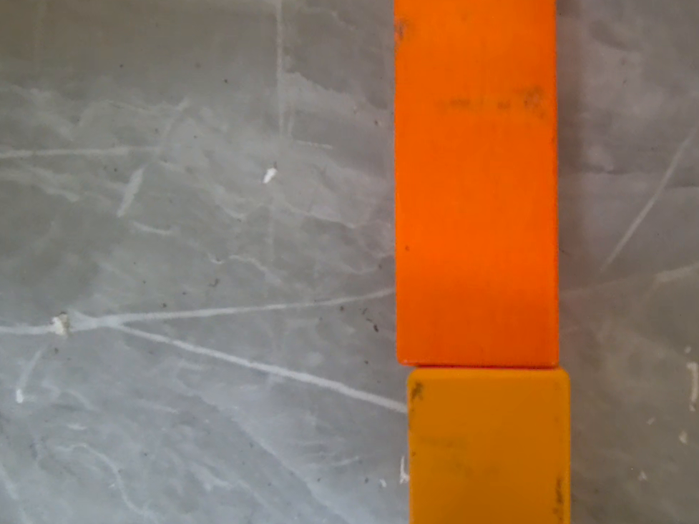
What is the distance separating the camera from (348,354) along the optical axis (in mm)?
105

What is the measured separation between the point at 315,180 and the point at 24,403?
0.085 m

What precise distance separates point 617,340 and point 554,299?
0.022 m

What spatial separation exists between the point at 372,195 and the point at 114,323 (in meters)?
0.066

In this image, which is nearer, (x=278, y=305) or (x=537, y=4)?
(x=537, y=4)

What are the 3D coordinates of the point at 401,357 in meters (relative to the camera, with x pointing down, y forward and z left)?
(0.015, 0.081, -0.009)

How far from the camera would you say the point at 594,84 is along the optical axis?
0.089m

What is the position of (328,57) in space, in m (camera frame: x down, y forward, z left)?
(-0.040, 0.112, 0.003)

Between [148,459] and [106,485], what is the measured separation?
0.012 metres

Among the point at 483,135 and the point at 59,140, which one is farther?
the point at 59,140

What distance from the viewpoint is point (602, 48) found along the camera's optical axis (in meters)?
0.089

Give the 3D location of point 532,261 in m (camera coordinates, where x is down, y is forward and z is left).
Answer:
(0.000, 0.075, -0.030)

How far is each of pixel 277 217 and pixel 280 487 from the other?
55 millimetres

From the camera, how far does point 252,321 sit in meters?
0.114

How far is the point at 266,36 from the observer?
118 millimetres

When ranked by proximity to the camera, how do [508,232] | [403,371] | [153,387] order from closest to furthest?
1. [508,232]
2. [403,371]
3. [153,387]

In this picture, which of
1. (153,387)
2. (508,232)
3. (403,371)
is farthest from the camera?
(153,387)

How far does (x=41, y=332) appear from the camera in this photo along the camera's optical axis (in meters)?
0.134

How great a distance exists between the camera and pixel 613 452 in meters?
0.081

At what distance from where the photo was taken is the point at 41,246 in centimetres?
13.5

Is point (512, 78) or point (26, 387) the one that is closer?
point (512, 78)

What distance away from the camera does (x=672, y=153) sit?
0.082 metres
